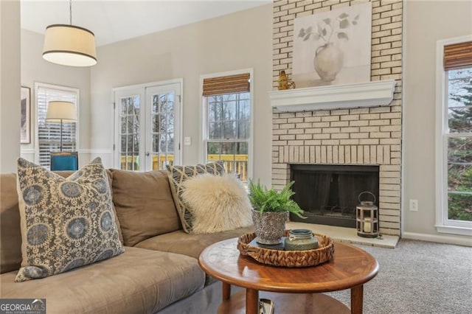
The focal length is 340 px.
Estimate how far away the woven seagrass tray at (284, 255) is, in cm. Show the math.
Endpoints: (237, 249), (333, 251)
Physical size ≈ 36.1 cm
Apparent size = √((333 − 237)² + (251 − 249)²) = 96 px
Depth = focal length × physical size / apparent size = 340 × 36.1 / 96 = 127.9 cm
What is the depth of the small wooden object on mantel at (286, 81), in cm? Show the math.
Endpoints: (283, 70), (283, 90)
Physical size ≈ 24.5 cm
Apparent size = 90 − 70 = 20 px
Depth = focal length × physical size / apparent size = 340 × 24.5 / 20 = 416.5 cm
